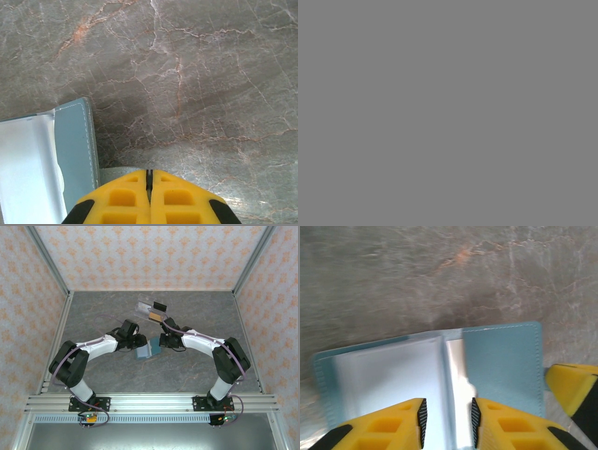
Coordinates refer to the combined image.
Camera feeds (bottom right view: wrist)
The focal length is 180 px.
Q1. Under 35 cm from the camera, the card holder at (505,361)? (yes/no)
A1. Yes

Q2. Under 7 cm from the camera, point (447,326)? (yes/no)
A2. No

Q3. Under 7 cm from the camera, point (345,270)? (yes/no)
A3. No

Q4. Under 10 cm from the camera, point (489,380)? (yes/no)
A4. No

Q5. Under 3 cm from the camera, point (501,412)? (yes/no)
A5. No

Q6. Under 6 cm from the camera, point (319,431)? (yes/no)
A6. No

